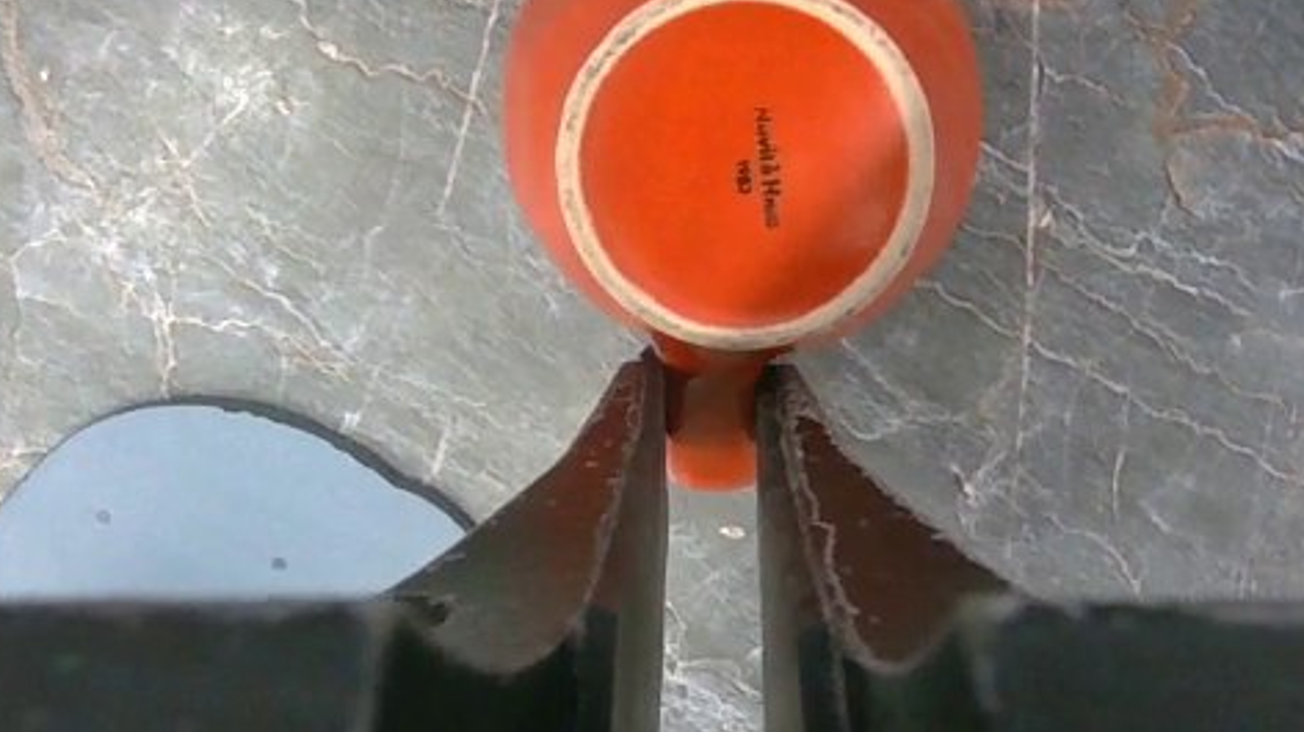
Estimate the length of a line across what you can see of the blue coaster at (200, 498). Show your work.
Real size ≈ 7.2 cm
Edge pixels: (6, 499), (437, 499)
Apparent size = 437 - 6 = 431 px
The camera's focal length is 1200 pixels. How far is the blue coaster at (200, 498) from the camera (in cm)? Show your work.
Distance from the camera = focal length · real size / apparent size = 1200 · 7.2 / 431 = 20.0 cm
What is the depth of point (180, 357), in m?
0.19
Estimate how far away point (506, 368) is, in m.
0.18
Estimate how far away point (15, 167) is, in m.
0.18
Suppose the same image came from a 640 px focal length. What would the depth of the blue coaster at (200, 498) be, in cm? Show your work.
Distance from the camera = focal length · real size / apparent size = 640 · 7.2 / 431 = 10.7 cm
